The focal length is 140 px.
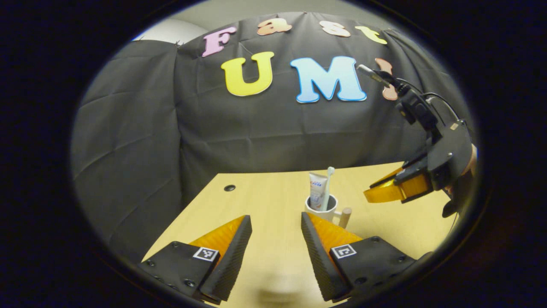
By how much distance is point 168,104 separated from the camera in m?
0.746

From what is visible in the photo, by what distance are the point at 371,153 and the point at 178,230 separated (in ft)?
3.469

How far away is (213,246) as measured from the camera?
0.251 ft

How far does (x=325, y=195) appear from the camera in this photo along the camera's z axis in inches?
10.90

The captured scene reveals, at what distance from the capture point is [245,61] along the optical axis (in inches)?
25.43

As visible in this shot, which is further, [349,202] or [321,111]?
[321,111]

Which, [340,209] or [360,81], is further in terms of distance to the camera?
[360,81]

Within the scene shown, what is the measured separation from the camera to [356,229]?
293 mm

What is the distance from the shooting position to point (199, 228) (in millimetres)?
365

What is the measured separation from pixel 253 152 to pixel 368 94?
0.810 metres

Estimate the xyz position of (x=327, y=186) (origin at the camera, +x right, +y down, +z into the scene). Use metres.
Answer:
(0.114, 0.071, 0.268)

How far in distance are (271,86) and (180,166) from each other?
3.201ft

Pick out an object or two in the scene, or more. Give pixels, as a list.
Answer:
- brush (328, 182)
- tube (317, 194)

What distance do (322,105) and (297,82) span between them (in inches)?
8.18

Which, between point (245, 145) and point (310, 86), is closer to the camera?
point (310, 86)

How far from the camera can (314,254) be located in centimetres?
7.5

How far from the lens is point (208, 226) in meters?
0.381

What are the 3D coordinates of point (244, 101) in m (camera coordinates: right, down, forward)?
(-0.171, -0.370, 0.728)
